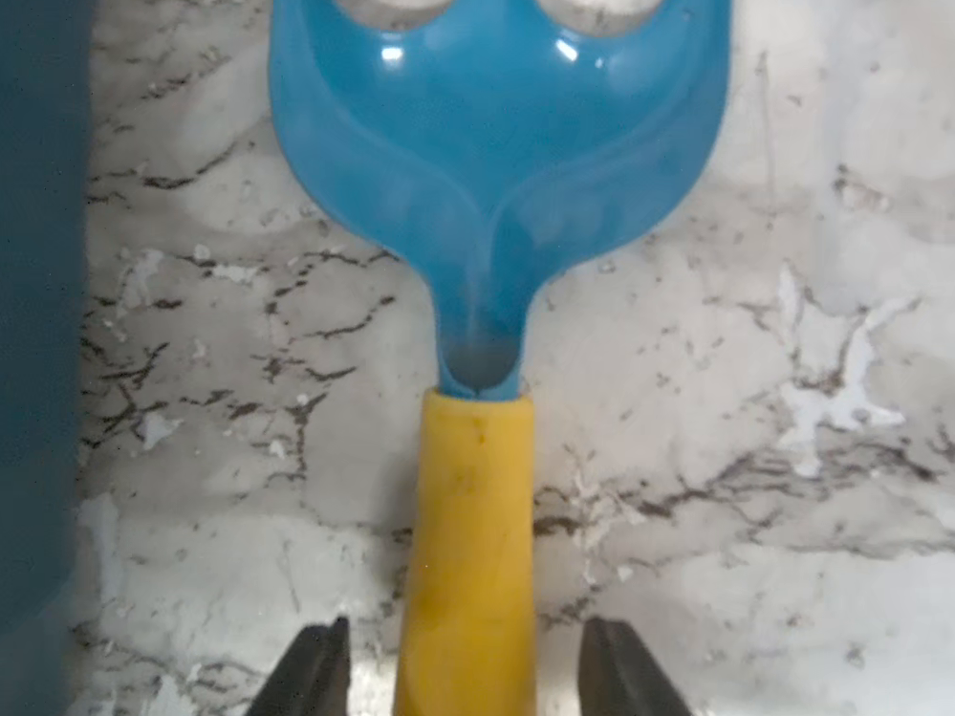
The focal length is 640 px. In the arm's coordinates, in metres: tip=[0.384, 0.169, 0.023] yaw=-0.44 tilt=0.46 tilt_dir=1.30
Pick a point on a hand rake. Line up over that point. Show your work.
Hand rake: at (497, 129)
Where the gripper would land: (449, 667)
Error right in the image ≈ 0.007 m
Error up in the image ≈ 0.075 m
Image right, in the arm's axes = (cos(yaw), sin(yaw)) = (cos(-0.44), sin(-0.44)) = (0.905, -0.426)
Image up, in the arm's axes = (-sin(yaw), cos(yaw)) = (0.426, 0.905)
Move = error right × image right + error up × image up = 0.007 × (0.905, -0.426) + 0.075 × (0.426, 0.905) = (0.038, 0.065) m
Goal = tip + move = (0.384, 0.169) + (0.038, 0.065) = (0.422, 0.234) m
Distance to move = √(0.038² + 0.065²) = 0.075 m
Lined up before the move (within 0.02 m)? 0.075 ≥ 0.02, so no
